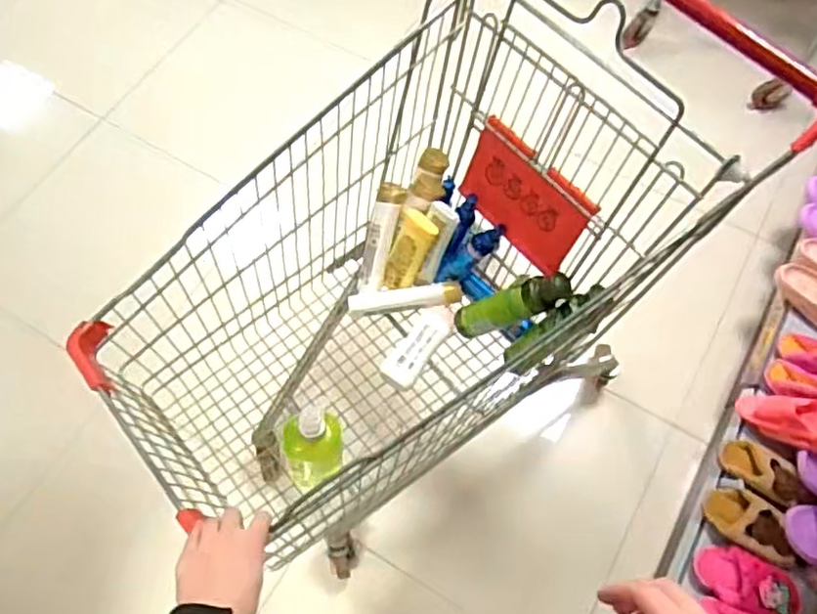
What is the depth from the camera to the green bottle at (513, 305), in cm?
104.0
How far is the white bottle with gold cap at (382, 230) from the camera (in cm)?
111.3
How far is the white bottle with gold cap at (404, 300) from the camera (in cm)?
114.2
